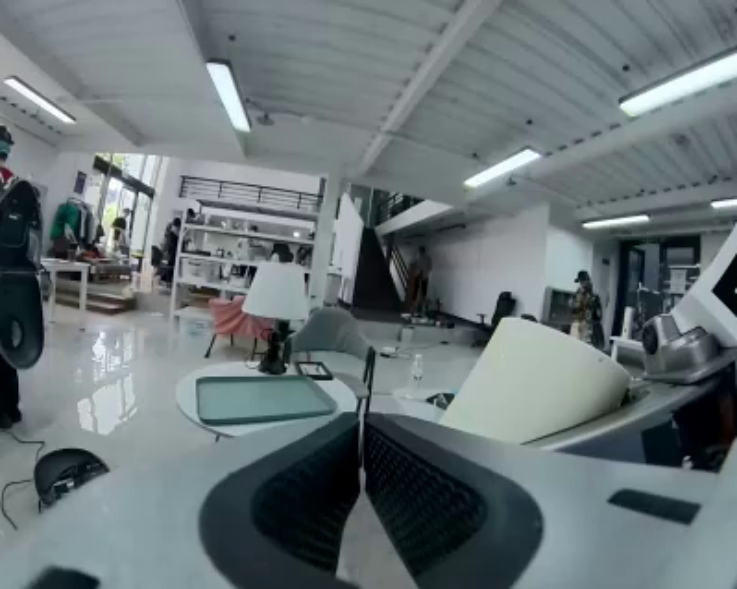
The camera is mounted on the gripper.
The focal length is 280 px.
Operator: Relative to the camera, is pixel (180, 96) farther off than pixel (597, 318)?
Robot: no
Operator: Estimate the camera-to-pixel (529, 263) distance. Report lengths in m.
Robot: 4.66
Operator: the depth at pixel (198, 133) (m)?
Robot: 3.26
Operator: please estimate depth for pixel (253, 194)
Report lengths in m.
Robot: 4.63
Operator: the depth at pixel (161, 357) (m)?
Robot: 2.28
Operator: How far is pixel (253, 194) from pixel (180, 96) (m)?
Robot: 2.29
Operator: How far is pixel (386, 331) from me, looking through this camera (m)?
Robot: 4.62
